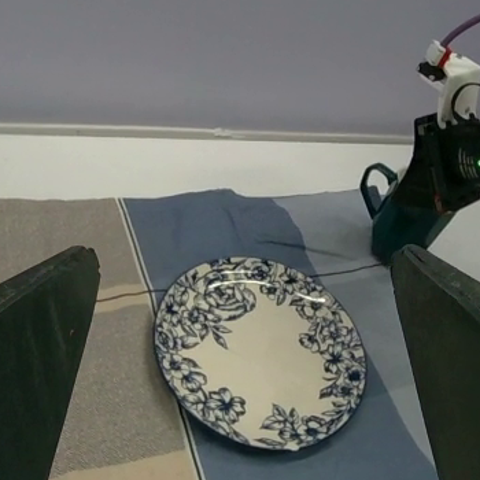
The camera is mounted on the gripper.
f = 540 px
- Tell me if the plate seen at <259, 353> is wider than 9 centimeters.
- Yes.
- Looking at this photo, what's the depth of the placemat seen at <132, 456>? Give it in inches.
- 16.7 inches.
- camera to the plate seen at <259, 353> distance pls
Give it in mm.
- 529 millimeters.
